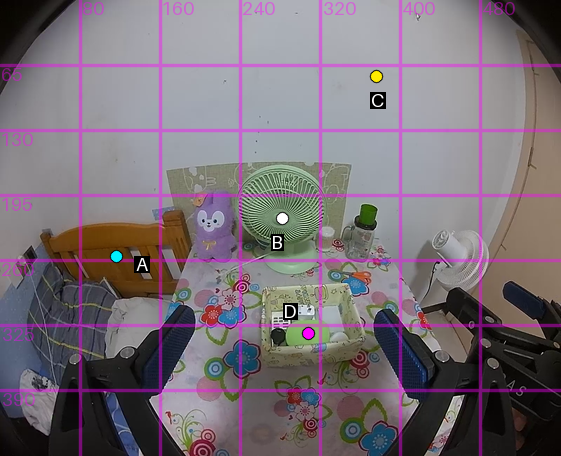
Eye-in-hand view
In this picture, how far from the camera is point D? 0.423m
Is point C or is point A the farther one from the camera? Point A
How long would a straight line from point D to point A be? 0.838m
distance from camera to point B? 0.482m
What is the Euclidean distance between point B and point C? 0.533m
